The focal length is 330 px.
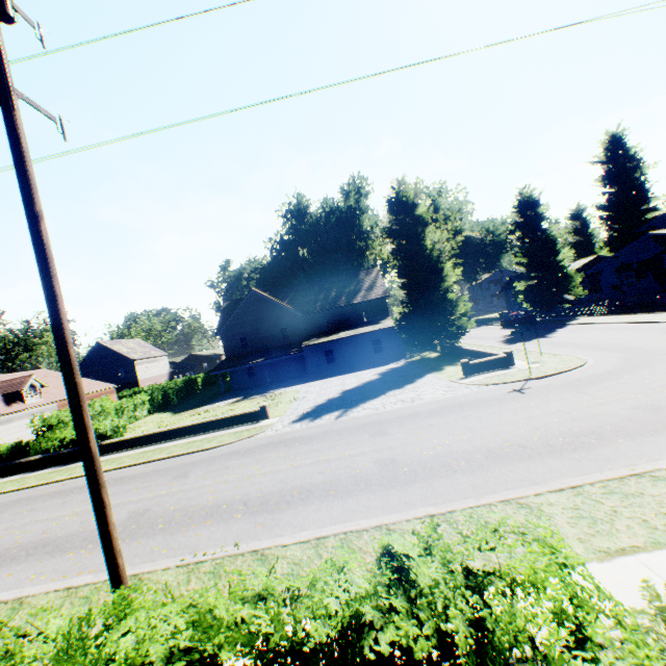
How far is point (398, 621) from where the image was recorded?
9.55ft

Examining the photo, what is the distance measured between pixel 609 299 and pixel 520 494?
125 ft

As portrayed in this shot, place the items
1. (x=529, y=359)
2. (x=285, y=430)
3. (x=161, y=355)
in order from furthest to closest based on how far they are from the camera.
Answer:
1. (x=161, y=355)
2. (x=529, y=359)
3. (x=285, y=430)

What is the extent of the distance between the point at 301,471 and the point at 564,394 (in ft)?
33.5

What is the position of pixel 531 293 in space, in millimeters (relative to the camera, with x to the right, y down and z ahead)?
(23217, -4570, 39000)

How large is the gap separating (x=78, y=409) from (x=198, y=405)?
102 ft

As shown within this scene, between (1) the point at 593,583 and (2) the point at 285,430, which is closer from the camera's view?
(1) the point at 593,583

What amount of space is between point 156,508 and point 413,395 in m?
12.2

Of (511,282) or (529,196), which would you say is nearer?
(529,196)

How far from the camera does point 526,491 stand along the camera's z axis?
23.1 ft

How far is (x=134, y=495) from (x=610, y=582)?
13.7 metres

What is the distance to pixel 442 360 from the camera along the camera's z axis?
88.7 feet

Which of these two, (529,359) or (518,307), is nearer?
(529,359)

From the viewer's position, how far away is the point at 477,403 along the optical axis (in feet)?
45.8

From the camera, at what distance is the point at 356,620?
9.86 ft

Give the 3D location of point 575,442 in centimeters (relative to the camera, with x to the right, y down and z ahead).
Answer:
(644, 291, 883)

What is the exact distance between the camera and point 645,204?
51.4 m

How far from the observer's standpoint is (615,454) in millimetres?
7883

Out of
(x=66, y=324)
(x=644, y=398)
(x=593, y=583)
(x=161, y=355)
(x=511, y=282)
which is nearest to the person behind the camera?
(x=593, y=583)

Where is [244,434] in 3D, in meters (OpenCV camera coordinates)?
(-4.60, 5.25, 17.22)

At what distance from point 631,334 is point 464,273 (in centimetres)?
5492

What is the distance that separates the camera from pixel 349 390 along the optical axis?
914 inches

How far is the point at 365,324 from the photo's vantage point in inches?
1496
